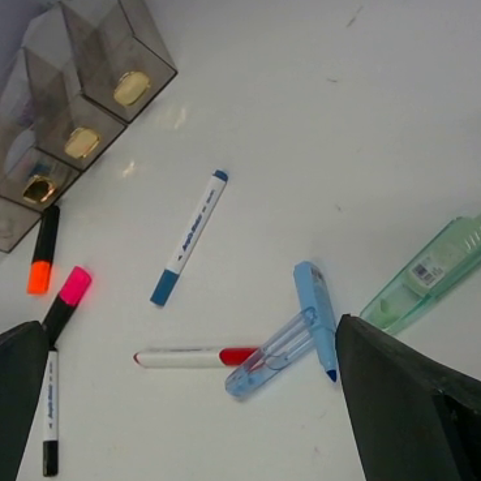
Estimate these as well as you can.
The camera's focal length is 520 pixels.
<question>Along the approach direction, how far is the light-blue translucent plastic clip at [312, 327] past the fingertips in centimeters?</question>
<answer>approx. 8.7 centimetres</answer>
<question>How far do I need to slide sideways to line up with the light-blue translucent plastic clip at [312, 327] in centimeters?</question>
<answer>right: 6.7 centimetres</answer>
<question>How far do the arm's fingertips sit from the pink-ended highlighter at [80, 279] in centimeters?</question>
<answer>approx. 37.0 centimetres</answer>
